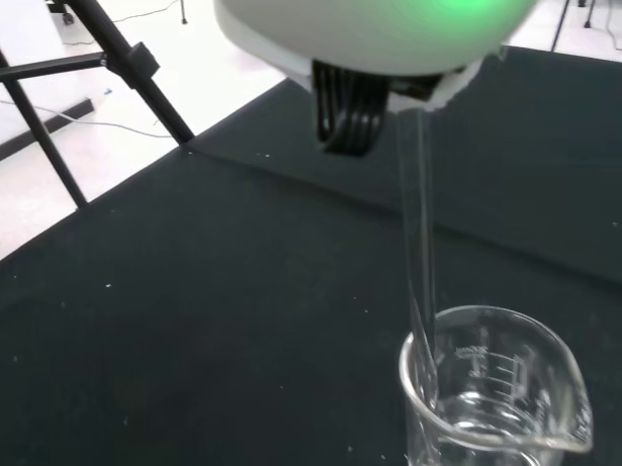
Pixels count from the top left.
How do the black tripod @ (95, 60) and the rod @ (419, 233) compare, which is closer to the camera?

The rod.

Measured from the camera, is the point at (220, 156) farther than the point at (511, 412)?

Yep

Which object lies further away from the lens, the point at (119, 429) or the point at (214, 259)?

The point at (214, 259) is the more distant one.

